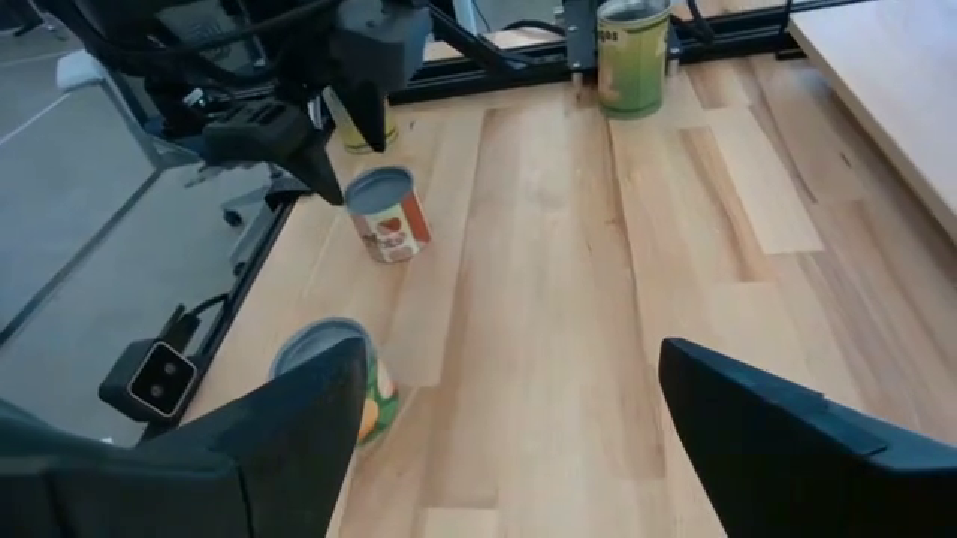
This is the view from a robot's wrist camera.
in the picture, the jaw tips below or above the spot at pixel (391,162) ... below
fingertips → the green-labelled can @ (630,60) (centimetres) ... 43.9
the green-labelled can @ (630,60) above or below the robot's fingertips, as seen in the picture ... above
